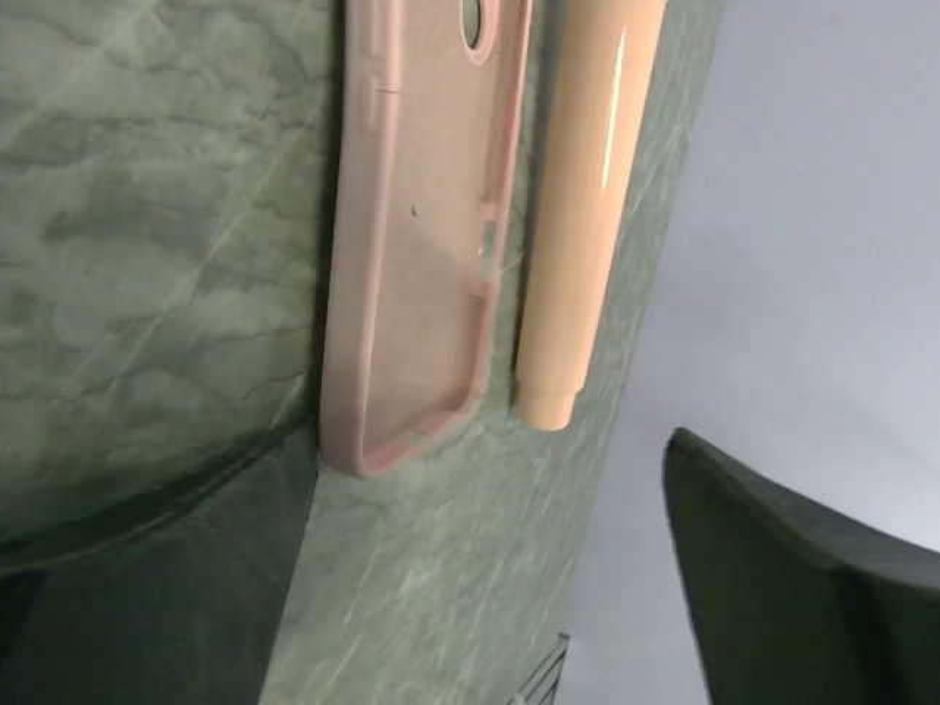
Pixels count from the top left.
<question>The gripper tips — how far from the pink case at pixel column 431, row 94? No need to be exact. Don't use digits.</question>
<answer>nine centimetres</answer>
